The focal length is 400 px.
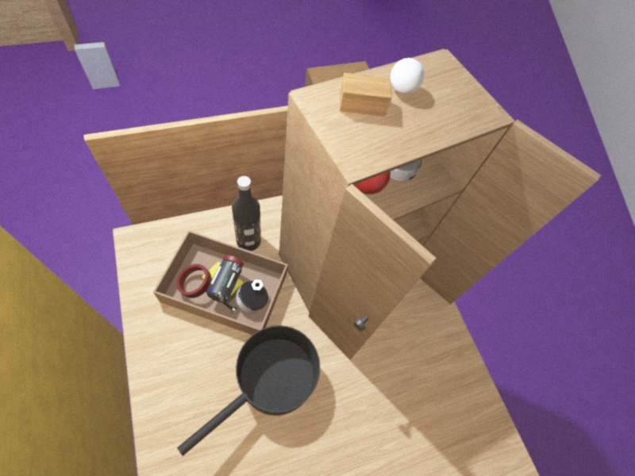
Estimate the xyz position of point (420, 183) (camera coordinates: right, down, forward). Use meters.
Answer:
(0.225, -0.119, 0.883)

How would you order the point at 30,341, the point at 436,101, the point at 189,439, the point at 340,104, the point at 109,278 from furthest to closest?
1. the point at 109,278
2. the point at 30,341
3. the point at 189,439
4. the point at 436,101
5. the point at 340,104

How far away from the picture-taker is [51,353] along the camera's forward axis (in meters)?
1.188

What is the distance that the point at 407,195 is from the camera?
0.864 metres

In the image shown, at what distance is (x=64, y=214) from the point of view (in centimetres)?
224.2

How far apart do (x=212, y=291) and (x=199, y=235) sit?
7.32 inches

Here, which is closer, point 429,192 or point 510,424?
point 429,192

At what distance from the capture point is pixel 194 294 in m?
1.078

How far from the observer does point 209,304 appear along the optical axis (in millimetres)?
1123

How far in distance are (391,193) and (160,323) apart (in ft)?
2.303

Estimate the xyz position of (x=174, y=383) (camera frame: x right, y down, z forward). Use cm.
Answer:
(-36.1, 36.7, 101.8)

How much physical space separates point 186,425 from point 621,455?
2131 mm

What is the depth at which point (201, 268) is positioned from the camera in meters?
1.118

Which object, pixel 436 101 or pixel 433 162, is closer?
pixel 436 101

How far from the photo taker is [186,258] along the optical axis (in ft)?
3.875

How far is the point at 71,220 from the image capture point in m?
2.229

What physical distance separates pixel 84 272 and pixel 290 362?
1542 millimetres
